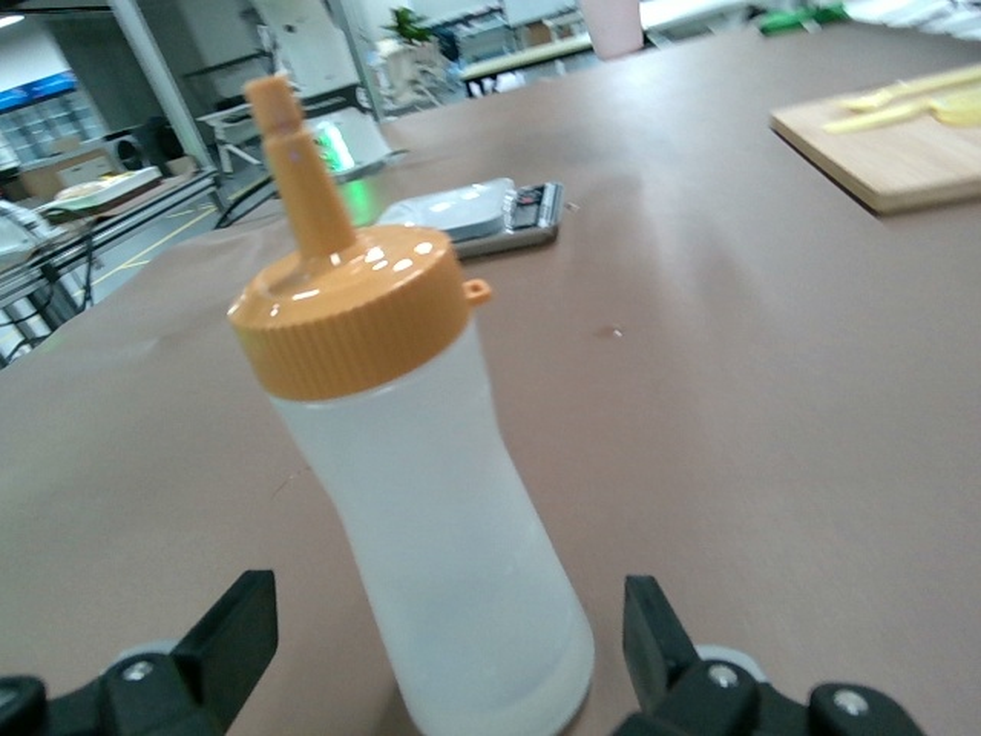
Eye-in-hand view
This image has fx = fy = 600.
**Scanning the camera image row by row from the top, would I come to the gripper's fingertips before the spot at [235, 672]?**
yes

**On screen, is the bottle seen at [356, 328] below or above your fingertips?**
above

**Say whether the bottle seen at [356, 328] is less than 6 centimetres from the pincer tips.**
no

